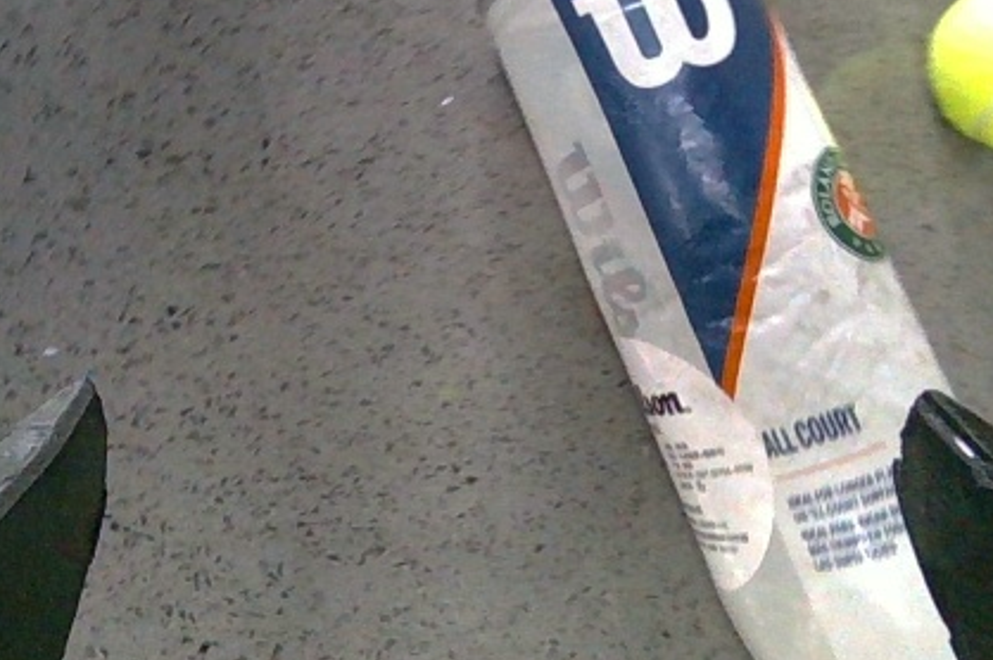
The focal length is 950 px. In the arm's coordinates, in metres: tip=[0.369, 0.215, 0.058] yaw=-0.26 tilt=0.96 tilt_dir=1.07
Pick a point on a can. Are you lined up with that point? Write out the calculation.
Can: pixel (720, 240)
Spot straight below the gripper: (231, 514)
Offset right in the picture ≈ 0.099 m
Offset up in the picture ≈ 0.062 m
Picture right, in the arm's axes = (cos(yaw), sin(yaw)) = (cos(-0.26), sin(-0.26)) = (0.966, -0.257)
Picture up, in the arm's axes = (-sin(yaw), cos(yaw)) = (0.257, 0.966)
Move = offset right * picture right + offset up * picture up = 0.099 * (0.966, -0.257) + 0.062 * (0.257, 0.966) = (0.112, 0.034) m
New position = tip + move = (0.369, 0.215) + (0.112, 0.034) = (0.481, 0.249) m
Distance to move = sqrt(0.112^2 + 0.034^2) = 0.117 m
Lined up (within 0.02 m)? 0.117 >= 0.02, so no
